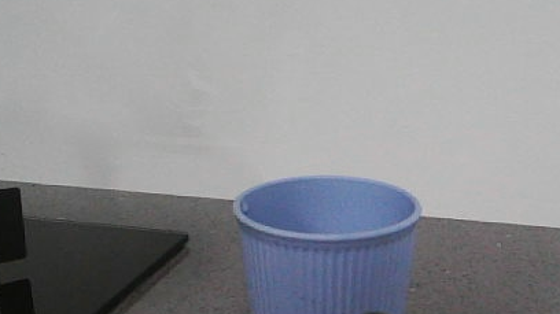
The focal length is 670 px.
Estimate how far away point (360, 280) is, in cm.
26.3
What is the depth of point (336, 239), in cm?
25.6
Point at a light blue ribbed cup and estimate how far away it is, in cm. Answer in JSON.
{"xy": [327, 239], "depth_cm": 25.6}
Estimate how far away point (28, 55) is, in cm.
61.9
